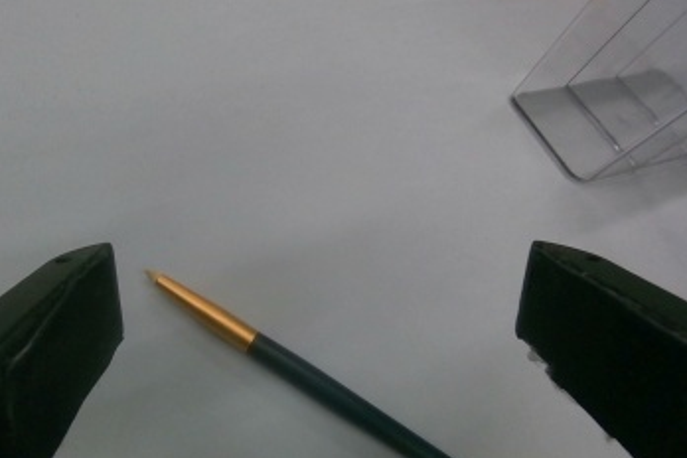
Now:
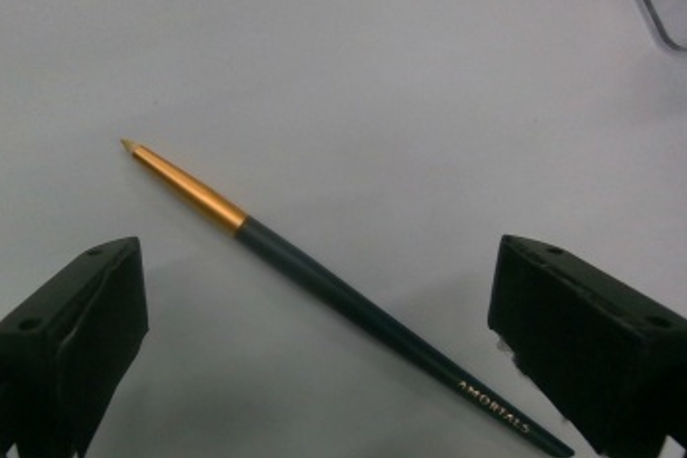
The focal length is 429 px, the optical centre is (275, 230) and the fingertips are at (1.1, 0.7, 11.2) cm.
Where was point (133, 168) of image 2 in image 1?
[155, 295]
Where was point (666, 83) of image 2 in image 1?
[580, 207]
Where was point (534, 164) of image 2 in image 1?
[494, 275]
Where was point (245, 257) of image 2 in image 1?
[257, 371]
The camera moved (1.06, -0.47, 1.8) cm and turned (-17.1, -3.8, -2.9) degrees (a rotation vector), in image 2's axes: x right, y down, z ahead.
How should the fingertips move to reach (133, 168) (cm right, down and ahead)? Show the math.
Same point in image 1: (155, 295)
Lens distortion: small
Without the rotation = (155, 295) rotated by (17.1, 3.8, 2.9) degrees = (185, 161)
Disparity in x = 185 - 133 = 52 px
Pixels from centre = 185 - 275 = -90 px
Depth = (focal length · move right - pixels from centre · move ahead) / disparity = (429 · 1.06 - (-90) · 1.8) / 52 = (454.74 - (-162)) / 52 = 616.74 / 52 = 11.9 cm
Right of the camera = (x - centre x) · depth / focal length = (133 - 275) · 11.9 / 429 = -3.9 cm
Down from the camera = (y - centre y) · depth / focal length = (168 - 230) · 11.9 / 429 = -1.7 cm
From the fingertips = (right, down, depth) - fingertips = (-3.9, -1.7, 11.9) - (1.1, 0.7, 11.2) = (-5.0, -2.4, 0.7) cm
Between the fingers? no
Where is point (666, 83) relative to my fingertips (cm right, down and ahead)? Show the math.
Same point in image 1: (580, 207)
Lens distortion: small, but the parallax is too slight for a reliable depth
Depth by eye ≈ 15.2 cm
Right of the camera = (x - centre x) · depth / focal length = (666 - 275) · 15.2 / 429 = 13.9 cm
Down from the camera = (y - centre y) · depth / focal length = (83 - 230) · 15.2 / 429 = -5.2 cm
From the fingertips = (right, down, depth) - fingertips = (13.9, -5.2, 15.2) - (1.1, 0.7, 11.2) = (12.8, -5.9, 4.0) cm
Between the fingers? no
